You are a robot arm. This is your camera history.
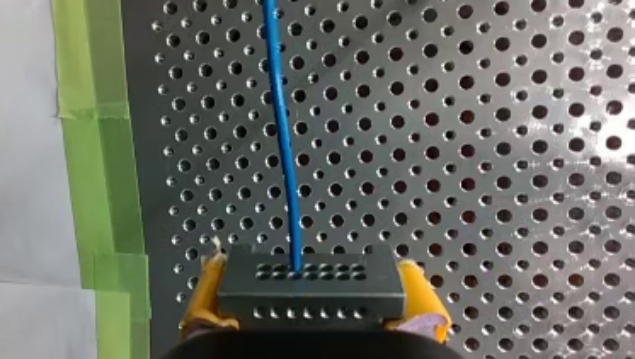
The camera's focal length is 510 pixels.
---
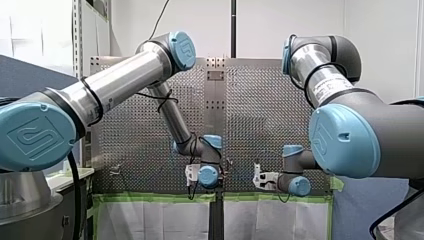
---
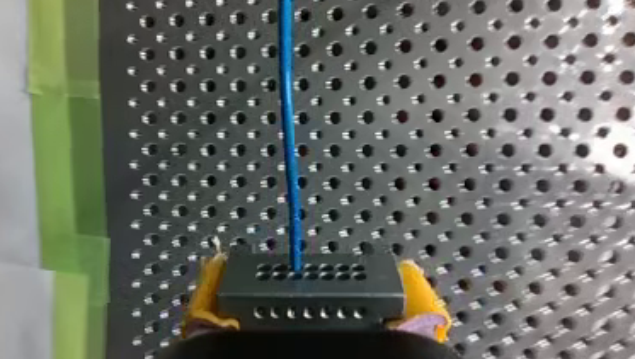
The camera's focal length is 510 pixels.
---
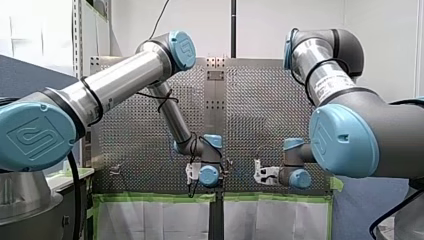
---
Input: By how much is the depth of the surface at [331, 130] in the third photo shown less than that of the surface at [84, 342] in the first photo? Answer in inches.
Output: 1.9 inches
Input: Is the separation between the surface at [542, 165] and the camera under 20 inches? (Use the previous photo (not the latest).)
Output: yes
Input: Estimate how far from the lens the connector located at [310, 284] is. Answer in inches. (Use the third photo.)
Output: about 4.1 inches
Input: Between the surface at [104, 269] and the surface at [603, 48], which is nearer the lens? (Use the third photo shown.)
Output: the surface at [603, 48]
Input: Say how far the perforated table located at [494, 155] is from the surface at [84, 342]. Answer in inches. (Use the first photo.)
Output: about 12.1 inches
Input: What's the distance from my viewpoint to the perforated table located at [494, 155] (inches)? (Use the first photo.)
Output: about 12.2 inches
